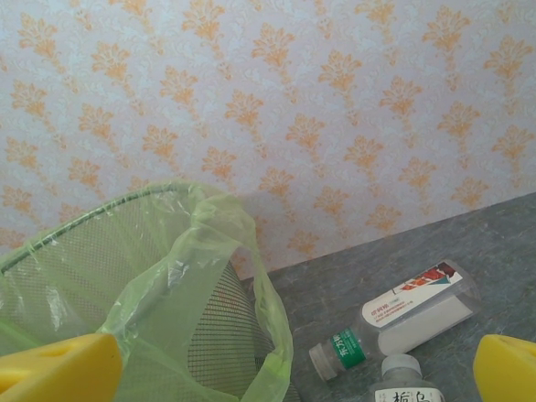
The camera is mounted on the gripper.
Operator: Which border of the frame, right or left, lies furthest from the white-capped bottle located at x=405, y=399?
Robot: left
Operator: If only the gripper can be moved, which way, right or left, should it go in the camera image to line up with the white-capped bottle located at x=405, y=399?
Robot: right
Operator: If a horizontal line sweeps up the photo from its bottom edge, which would it touch first, the white-capped bottle located at x=405, y=399 or the white label located at x=407, y=315?
Robot: the white-capped bottle
Operator: Is there more horizontal room between the white label located at x=407, y=315 and the right edge of the photo than between it and the left edge?
Robot: no
Operator: If the gripper slid straight sideways into the white label located at x=407, y=315, which side of the white label located at x=407, y=315, as the camera sees it, would not take the hit, right or left?
Robot: right
